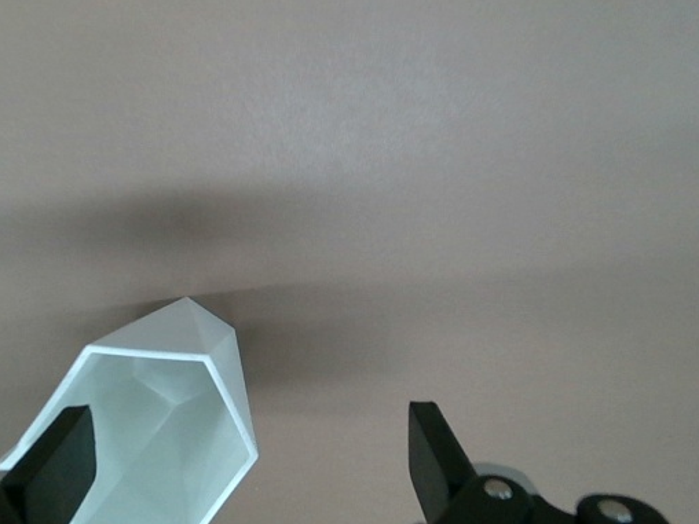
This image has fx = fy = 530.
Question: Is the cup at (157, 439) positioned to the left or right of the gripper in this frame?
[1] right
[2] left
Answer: 2

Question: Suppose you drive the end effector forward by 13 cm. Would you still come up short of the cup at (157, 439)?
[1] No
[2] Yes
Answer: 1

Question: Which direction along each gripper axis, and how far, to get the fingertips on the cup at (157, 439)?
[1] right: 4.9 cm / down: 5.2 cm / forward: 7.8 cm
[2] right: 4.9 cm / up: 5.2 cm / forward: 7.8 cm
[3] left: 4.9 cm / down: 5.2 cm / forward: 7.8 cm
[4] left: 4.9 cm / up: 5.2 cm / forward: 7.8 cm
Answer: 3

